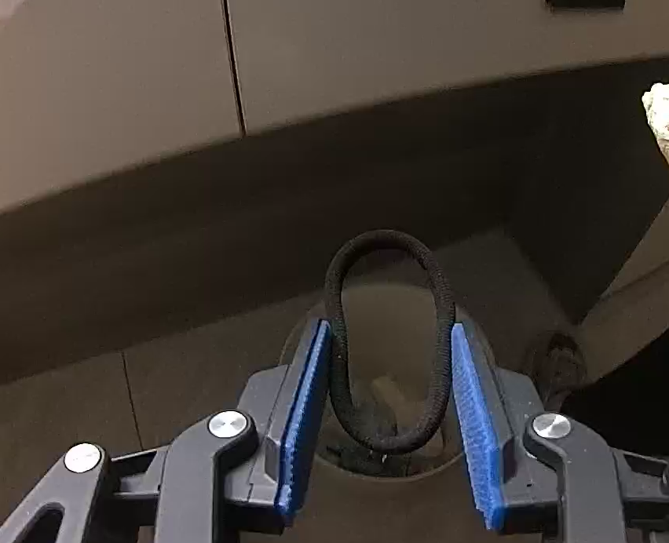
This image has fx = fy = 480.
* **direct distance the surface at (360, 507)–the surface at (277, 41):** 0.65 m
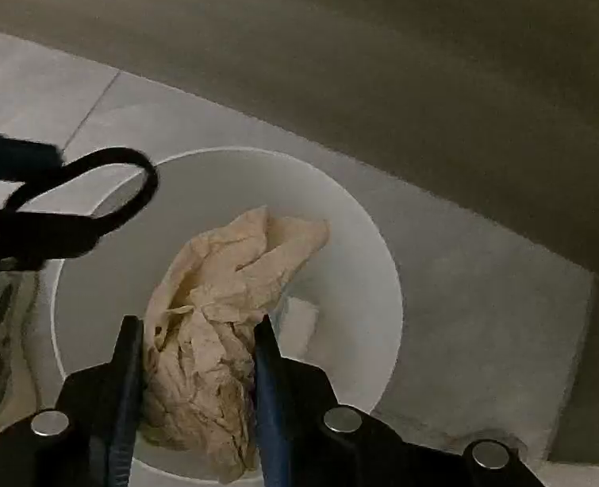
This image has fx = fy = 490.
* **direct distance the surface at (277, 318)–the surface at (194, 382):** 0.44 m
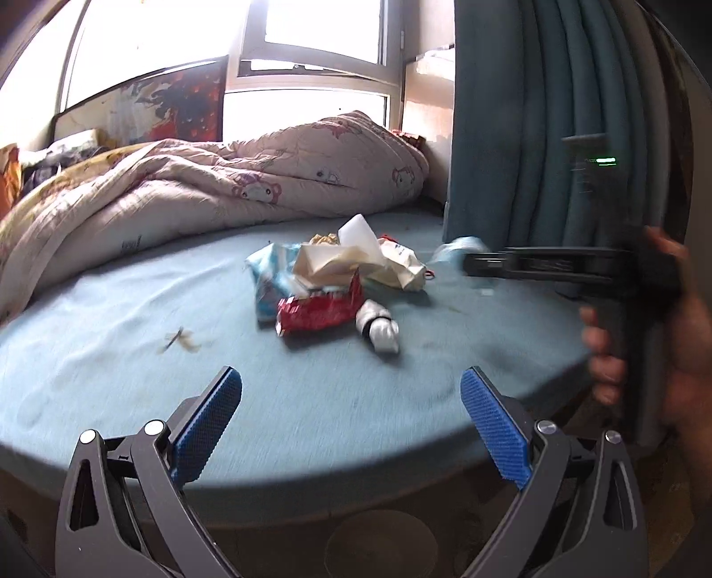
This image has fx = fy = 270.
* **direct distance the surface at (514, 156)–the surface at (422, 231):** 0.25 m
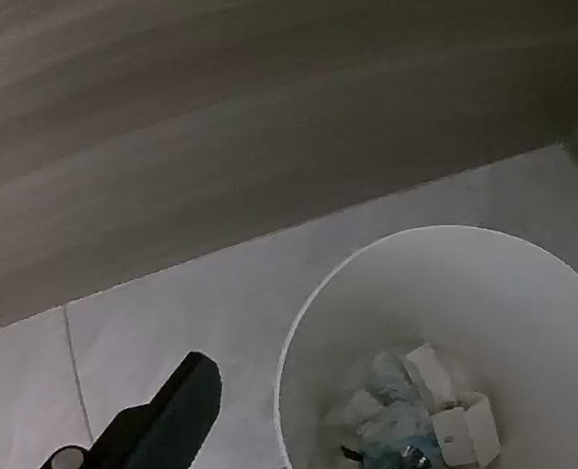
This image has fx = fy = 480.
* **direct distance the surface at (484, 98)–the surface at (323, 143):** 0.20 m
